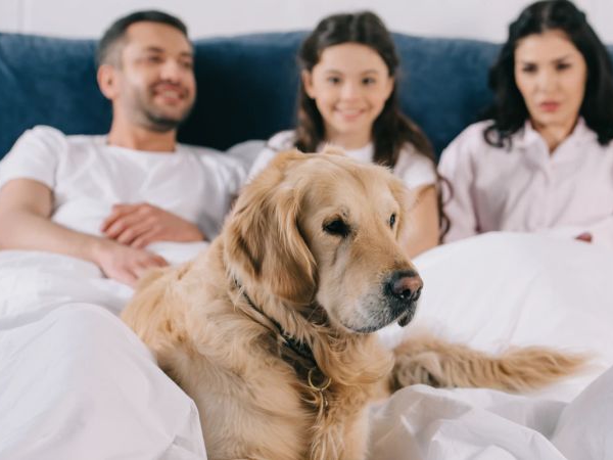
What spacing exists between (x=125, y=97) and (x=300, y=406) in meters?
1.46

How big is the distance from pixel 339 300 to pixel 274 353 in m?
0.13

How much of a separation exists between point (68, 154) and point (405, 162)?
950mm

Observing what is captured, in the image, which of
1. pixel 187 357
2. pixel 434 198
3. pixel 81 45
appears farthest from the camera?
pixel 81 45

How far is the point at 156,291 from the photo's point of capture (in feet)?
3.99

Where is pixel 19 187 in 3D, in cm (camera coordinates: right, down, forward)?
(-76, -11, 206)

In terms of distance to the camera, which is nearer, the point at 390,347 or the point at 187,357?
the point at 187,357

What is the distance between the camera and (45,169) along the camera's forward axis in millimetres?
2121

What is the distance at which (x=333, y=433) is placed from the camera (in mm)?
1015

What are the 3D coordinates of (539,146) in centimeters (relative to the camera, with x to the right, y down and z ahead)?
(65, -23, 205)

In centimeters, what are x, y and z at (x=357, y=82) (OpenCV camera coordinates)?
(13, -38, 194)

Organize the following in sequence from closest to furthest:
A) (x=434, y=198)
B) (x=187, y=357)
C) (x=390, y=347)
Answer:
(x=187, y=357), (x=390, y=347), (x=434, y=198)

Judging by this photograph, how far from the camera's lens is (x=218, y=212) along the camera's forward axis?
219 centimetres

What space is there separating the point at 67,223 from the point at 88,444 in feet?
4.43

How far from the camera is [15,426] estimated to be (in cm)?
79

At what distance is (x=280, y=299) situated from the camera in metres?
1.01

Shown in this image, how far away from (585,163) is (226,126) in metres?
1.10

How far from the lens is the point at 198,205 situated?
2.17 m

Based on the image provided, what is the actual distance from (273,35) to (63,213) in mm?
858

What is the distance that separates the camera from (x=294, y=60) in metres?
2.29

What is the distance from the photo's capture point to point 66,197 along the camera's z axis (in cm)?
214

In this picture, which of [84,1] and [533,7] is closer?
[533,7]
